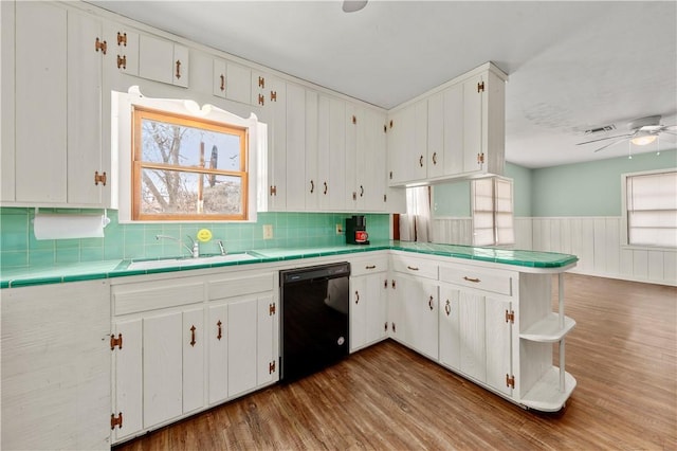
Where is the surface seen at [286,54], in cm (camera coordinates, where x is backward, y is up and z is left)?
(-213, 136, 42)

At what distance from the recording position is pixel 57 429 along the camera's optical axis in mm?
1347

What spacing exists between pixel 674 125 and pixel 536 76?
3.01 meters

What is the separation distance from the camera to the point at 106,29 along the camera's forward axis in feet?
5.53

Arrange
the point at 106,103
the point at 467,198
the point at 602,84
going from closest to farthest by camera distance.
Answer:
the point at 106,103
the point at 602,84
the point at 467,198

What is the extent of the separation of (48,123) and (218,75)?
1083 mm

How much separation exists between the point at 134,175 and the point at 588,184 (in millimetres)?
8334

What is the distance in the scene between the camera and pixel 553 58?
2217mm

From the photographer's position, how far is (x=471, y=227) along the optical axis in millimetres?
5113

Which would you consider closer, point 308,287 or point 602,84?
point 308,287

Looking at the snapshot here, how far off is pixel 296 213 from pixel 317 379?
1.52m

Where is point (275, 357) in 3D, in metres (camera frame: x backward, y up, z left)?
(-2.02, -1.00, 0.48)

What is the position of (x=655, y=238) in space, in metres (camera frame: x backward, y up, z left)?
(-5.31, -0.26, -6.30)

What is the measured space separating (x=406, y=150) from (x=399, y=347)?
2.09 metres

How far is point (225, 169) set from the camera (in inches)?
95.6

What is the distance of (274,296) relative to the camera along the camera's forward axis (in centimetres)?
201

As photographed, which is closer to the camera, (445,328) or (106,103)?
(106,103)

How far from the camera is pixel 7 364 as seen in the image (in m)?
1.24

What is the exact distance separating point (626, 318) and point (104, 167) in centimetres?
566

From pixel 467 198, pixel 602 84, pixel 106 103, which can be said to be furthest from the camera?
pixel 467 198

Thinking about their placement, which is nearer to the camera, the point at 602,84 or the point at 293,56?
the point at 293,56

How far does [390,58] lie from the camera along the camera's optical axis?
86.5 inches

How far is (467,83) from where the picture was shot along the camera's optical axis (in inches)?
93.9
